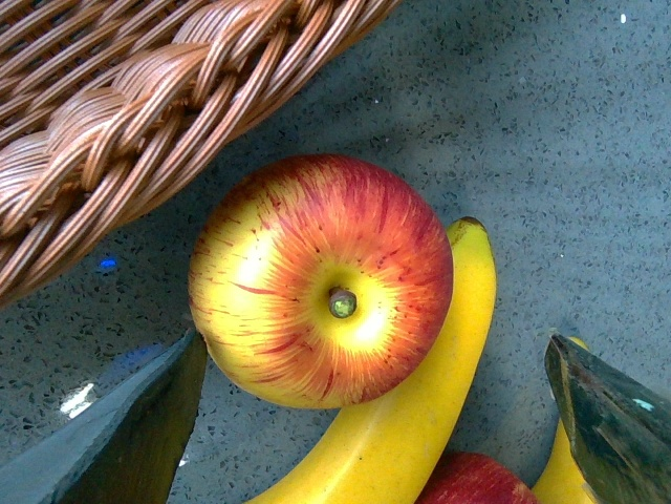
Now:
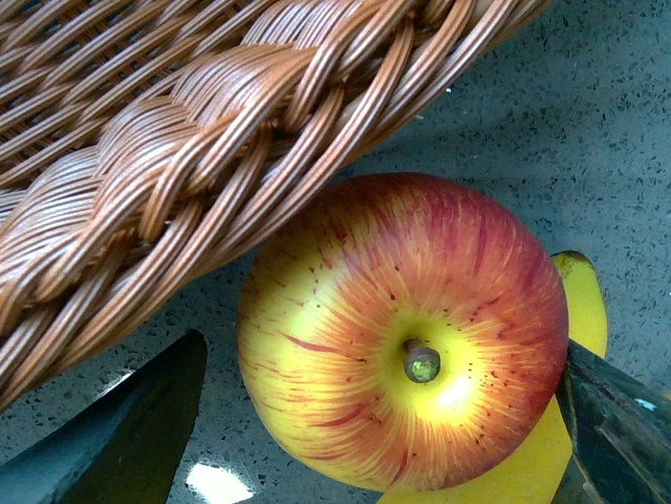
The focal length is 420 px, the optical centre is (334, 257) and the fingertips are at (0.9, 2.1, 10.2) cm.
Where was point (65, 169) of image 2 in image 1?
[19, 149]
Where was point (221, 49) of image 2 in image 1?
[155, 47]
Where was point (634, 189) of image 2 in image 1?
[525, 166]
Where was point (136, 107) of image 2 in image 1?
[81, 97]
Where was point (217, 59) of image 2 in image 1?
[150, 55]
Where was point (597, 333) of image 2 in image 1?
[485, 282]
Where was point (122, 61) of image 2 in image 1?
[67, 57]
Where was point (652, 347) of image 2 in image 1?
[549, 302]
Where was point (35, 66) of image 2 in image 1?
out of view
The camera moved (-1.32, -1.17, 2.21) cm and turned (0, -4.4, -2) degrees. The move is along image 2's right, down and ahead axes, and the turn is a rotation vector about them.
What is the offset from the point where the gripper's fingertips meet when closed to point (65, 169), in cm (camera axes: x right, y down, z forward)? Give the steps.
Match in image 1: (19, 149)
Lens distortion: small
Without the rotation = (19, 149) rotated by (0, 4.4, 2) degrees = (70, 145)
Disparity in y = 145 - 169 = -24 px
Pixels from centre = 145 - 257 = -112 px
Depth = (focal length · move down - pixels from centre · move ahead) / disparity = (420 · (-1.17) - (-112) · 2.21) / (-24) = (-491.4 - (-247.52)) / (-24) = -243.88 / (-24) = 10.2 cm
Right of the camera ≈ -6.7 cm
Down from the camera ≈ -2.2 cm
Offset = (right, down, depth) - fingertips = (-6.7, -2.2, 10.2) - (0.9, 2.1, 10.2) = (-7.6, -4.3, 0.0) cm
Would the fingertips close on that exact spot? no
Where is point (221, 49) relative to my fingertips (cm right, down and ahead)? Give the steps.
Match in image 1: (155, 47)
Lens distortion: small, but the point shifts too little to triangulate reliably
Depth ≈ 10.7 cm
Right of the camera = (x - centre x) · depth / focal length = (221 - 334) · 10.7 / 420 = -2.9 cm
Down from the camera = (y - centre y) · depth / focal length = (49 - 257) · 10.7 / 420 = -5.3 cm
Offset = (right, down, depth) - fingertips = (-2.9, -5.3, 10.7) - (0.9, 2.1, 10.2) = (-3.8, -7.4, 0.5) cm
Would the fingertips close on that exact spot? no
